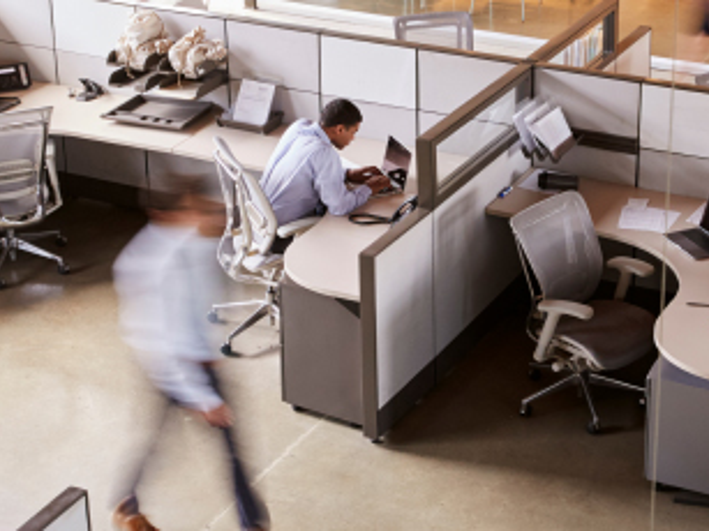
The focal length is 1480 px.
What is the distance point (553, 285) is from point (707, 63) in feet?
10.2

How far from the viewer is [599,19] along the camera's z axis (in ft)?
18.5

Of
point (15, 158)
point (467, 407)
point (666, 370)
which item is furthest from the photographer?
point (15, 158)

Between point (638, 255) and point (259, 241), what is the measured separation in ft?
4.51

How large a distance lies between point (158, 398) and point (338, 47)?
159 centimetres

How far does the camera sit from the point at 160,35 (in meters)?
6.11

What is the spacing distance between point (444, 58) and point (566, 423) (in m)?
1.54

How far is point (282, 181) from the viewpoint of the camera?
16.4 ft

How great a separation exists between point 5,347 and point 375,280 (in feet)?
5.20

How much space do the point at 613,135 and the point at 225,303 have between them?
156 centimetres

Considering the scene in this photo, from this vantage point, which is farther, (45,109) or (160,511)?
(45,109)

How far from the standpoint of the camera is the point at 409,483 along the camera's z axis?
14.6 feet

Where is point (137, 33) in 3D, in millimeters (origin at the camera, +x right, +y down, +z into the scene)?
(-850, -919, 6033)

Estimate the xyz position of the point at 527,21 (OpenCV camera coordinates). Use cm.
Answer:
(89, -126, 759)

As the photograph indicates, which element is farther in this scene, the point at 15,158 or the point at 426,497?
the point at 15,158

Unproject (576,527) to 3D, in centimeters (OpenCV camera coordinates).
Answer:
(63, 75, 419)

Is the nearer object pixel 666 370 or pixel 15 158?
pixel 666 370

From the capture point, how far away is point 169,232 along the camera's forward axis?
628cm

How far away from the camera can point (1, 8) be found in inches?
254

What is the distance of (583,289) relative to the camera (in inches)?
189

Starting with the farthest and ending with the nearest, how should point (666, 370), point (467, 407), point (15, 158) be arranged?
1. point (15, 158)
2. point (467, 407)
3. point (666, 370)

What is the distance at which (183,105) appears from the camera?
6.06 meters

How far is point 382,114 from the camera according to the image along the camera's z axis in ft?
18.9
